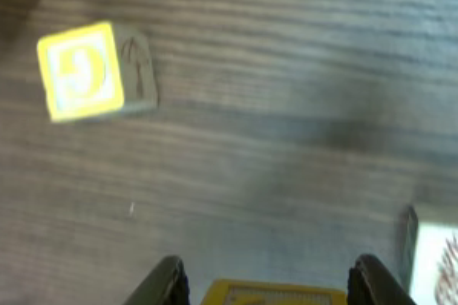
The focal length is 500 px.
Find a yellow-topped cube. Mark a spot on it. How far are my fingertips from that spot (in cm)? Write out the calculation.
Where the fingertips would meet: pixel (265, 284), depth ≈ 9.5 cm
Yellow-topped cube: pixel (95, 59), depth ≈ 17.2 cm
Ahead = object depth - fingertip depth = 17.2 - 9.5 = 7.7 cm
Right of the fingertips ≈ -5.9 cm
Down from the fingertips ≈ -5.0 cm
Distance = sqrt(ahead^2 + right^2 + down^2) = sqrt(7.7^2 + (-5.9)^2 + (-5.0)^2) = 10.9 cm
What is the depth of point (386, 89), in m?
0.18
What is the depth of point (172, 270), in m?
0.09
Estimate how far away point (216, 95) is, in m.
0.20
